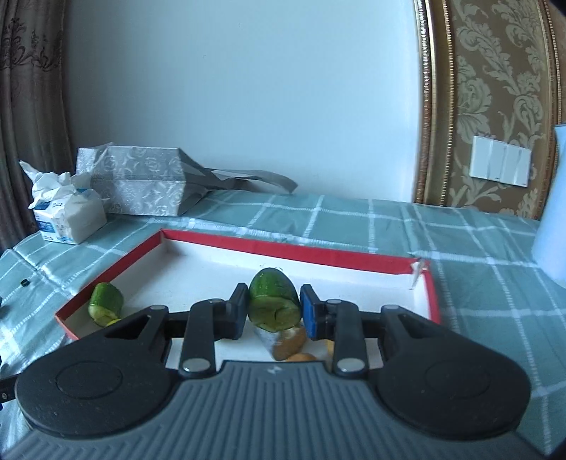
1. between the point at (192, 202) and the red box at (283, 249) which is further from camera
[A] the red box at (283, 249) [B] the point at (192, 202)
[B] the point at (192, 202)
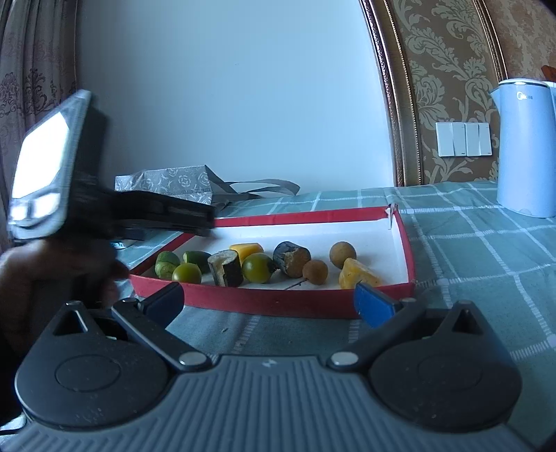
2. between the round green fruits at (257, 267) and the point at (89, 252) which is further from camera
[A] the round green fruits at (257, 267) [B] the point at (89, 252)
[A] the round green fruits at (257, 267)
